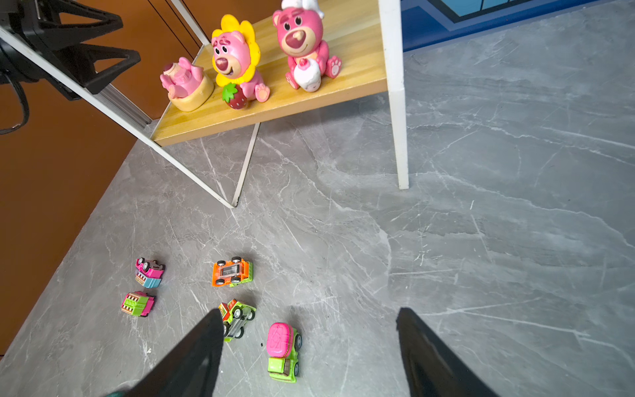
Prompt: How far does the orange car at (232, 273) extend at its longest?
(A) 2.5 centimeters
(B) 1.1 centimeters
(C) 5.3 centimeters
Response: C

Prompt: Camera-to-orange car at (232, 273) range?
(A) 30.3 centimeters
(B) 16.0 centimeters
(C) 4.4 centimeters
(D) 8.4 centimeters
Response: A

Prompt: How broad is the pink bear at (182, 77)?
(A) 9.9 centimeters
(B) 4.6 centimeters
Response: B

